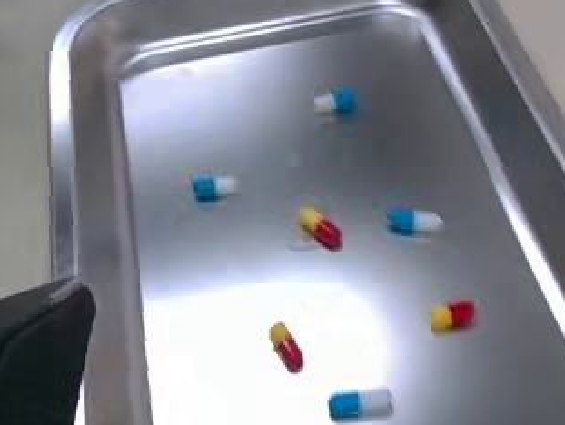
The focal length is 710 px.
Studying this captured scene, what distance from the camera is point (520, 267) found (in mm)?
280

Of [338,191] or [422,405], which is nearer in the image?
[422,405]

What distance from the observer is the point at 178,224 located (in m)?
0.30

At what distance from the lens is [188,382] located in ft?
0.85

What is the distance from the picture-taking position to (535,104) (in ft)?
0.99

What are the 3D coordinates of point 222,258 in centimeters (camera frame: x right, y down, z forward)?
(-2.5, 2.0, 29.1)

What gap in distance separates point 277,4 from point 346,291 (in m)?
0.17

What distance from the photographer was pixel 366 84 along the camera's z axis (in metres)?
0.35

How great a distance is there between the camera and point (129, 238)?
297 mm

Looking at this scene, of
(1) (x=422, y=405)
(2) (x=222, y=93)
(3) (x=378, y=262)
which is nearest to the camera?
(1) (x=422, y=405)

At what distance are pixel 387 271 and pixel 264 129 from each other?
95mm

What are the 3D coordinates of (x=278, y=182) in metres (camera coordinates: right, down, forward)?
(-0.002, -0.013, 0.315)

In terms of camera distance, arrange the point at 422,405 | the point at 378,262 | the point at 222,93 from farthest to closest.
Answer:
the point at 222,93, the point at 378,262, the point at 422,405

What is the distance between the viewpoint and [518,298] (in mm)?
272

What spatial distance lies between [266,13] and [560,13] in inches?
5.82

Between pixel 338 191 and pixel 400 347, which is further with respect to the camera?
pixel 338 191

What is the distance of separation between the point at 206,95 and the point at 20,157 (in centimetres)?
9.2

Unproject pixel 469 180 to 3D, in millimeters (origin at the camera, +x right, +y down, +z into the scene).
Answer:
(81, -13, 308)

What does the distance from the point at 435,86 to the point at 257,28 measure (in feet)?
0.32

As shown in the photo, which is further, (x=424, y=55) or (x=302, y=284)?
(x=424, y=55)

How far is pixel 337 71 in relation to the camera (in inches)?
13.90

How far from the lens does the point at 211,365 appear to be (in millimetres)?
263

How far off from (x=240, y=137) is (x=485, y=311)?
137 mm
